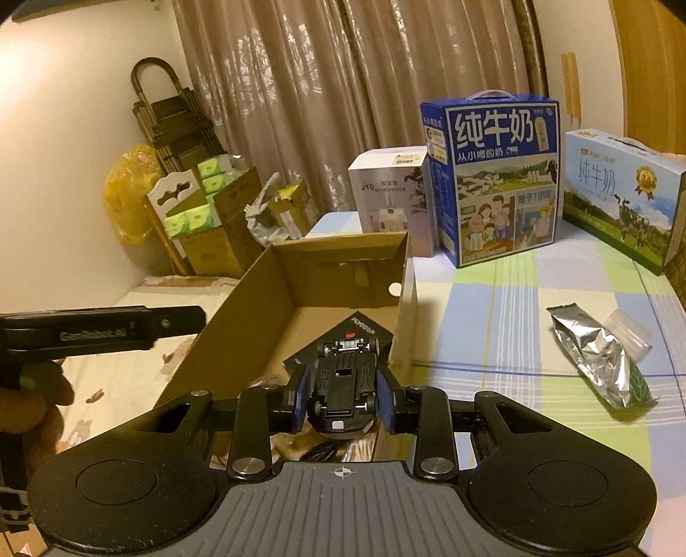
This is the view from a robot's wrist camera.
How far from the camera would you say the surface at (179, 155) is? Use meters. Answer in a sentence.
From the viewpoint of this photo, the surface at (179, 155) is 1.551 meters away.
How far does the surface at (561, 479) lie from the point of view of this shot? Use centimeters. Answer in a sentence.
The surface at (561, 479) lies at roughly 4.5 centimeters from the camera.
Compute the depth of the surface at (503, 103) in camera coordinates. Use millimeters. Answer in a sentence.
From where the picture was taken, the surface at (503, 103) is about 371 millimeters away.
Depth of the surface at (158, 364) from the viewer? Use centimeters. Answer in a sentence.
The camera is separated from the surface at (158, 364) by 95.6 centimeters.
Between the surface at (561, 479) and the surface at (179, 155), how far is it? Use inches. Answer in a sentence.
Going straight from the surface at (179, 155) to the surface at (561, 479) covers 78.3 inches.
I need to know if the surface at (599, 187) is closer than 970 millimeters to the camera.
yes
